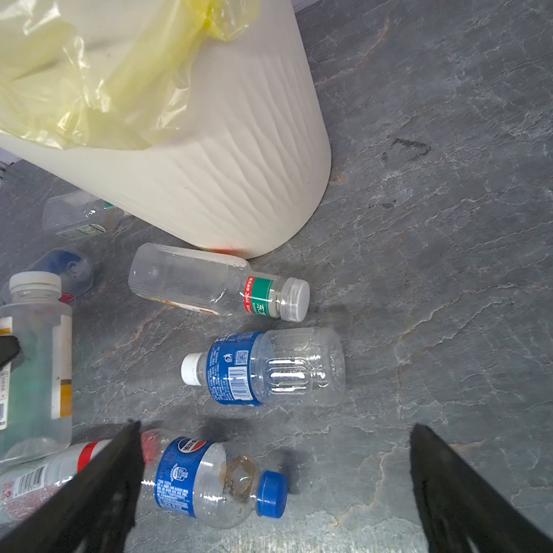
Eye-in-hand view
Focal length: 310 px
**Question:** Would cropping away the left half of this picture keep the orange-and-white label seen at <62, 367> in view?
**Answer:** no

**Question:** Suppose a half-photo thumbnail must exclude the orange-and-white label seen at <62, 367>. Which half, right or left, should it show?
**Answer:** right

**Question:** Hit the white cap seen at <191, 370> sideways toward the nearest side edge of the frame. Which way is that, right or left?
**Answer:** left

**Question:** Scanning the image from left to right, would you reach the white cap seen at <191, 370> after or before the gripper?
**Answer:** before

